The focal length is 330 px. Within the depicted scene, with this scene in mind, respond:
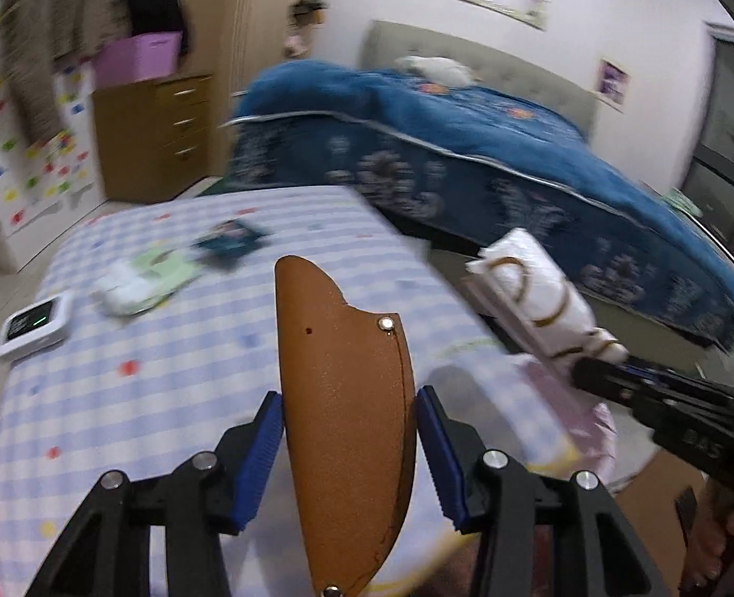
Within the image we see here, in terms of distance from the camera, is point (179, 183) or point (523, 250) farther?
point (179, 183)

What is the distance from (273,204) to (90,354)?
30.3cm

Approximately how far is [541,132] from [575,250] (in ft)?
4.549

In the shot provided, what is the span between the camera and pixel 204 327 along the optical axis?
0.775 ft

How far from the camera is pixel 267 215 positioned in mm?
392

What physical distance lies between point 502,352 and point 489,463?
0.767 feet

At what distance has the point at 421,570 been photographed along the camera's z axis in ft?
0.426

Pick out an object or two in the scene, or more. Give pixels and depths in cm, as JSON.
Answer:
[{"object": "sheath", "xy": [347, 429], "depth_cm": 10.8}]

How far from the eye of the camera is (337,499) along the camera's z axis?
0.093m

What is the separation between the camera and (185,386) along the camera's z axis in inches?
7.57

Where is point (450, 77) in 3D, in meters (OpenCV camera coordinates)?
(0.540, -1.405, 1.667)

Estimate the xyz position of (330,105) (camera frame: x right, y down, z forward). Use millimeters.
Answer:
(-60, -342, 500)

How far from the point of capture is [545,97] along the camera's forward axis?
1876 mm

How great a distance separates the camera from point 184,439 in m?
0.163

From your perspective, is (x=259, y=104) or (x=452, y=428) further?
(x=259, y=104)

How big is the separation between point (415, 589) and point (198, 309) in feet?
0.851

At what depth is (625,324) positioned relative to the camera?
733 millimetres

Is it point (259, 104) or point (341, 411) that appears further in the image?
point (259, 104)
